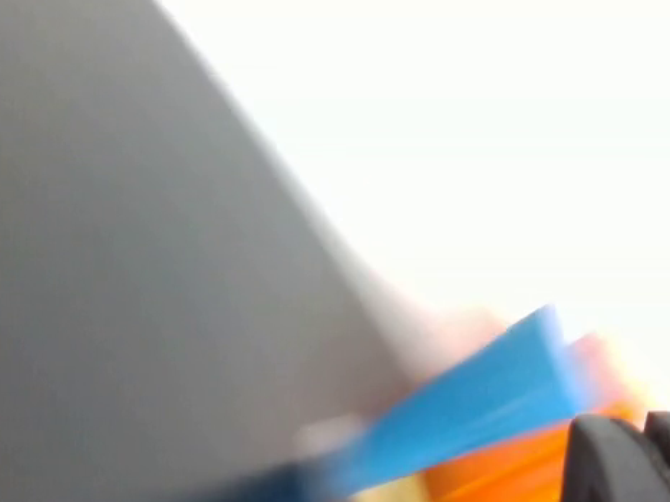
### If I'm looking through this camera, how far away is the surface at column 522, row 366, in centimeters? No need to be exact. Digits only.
37

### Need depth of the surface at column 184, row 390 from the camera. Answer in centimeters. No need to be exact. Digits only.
32

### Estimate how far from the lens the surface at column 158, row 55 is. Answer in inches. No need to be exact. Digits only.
18

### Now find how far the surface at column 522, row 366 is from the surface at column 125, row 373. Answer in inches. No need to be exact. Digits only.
7

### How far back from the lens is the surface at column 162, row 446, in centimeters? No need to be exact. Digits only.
29

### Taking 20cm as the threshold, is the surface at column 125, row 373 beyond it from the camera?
yep

